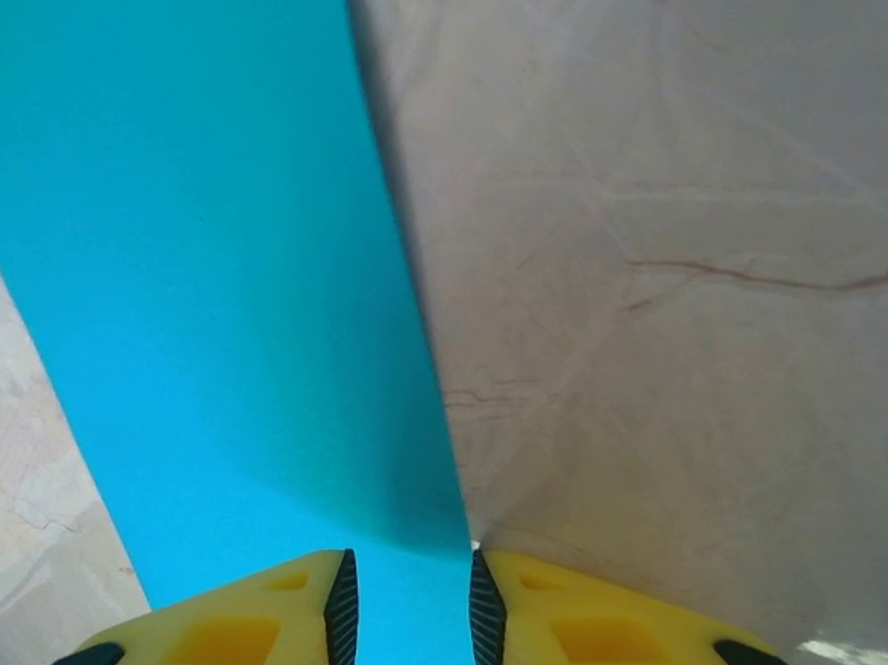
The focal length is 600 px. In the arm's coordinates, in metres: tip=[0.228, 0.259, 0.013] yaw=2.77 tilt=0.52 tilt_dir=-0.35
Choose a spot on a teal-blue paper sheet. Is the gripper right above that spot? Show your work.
Teal-blue paper sheet: pixel (162, 152)
Where the gripper would land: (429, 557)
Gap right in the image ~ -0.044 m
Gap up in the image ~ 0.060 m
Image right, in the arm's axes = (cos(yaw), sin(yaw)) = (cos(2.77), sin(2.77)) = (-0.932, 0.363)
Image up, in the arm's axes = (-sin(yaw), cos(yaw)) = (-0.363, -0.932)
Move = gap right * image right + gap up * image up = -0.044 * (-0.932, 0.363) + 0.060 * (-0.363, -0.932) = (0.019, -0.072) m
Goal = tip + move = (0.228, 0.259) + (0.019, -0.072) = (0.247, 0.187) m
Length of the move = sqrt(0.019**2 + (-0.072)**2) = 0.074 m
Lined up (within 0.02 m)? 0.074 >= 0.02, so no
